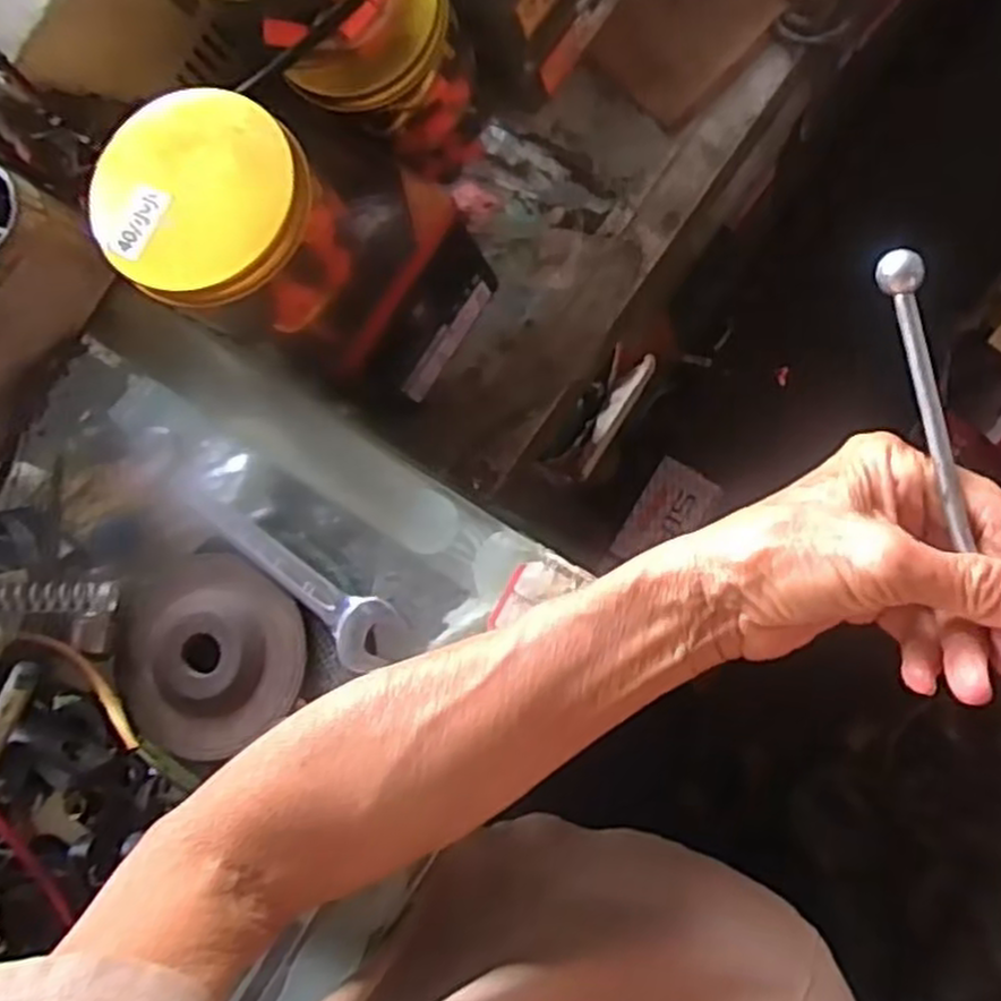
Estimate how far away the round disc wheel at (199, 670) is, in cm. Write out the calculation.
Opposite edges: (210, 552), (210, 763)
Actual size ≈ 8.9 cm
Size in pixels = 763 − 552 = 211 px
Focal length ≈ 850 px
Distance from the camera = focal length × actual size / size in pixels = 850 × 8.9 / 211 = 35.9 cm
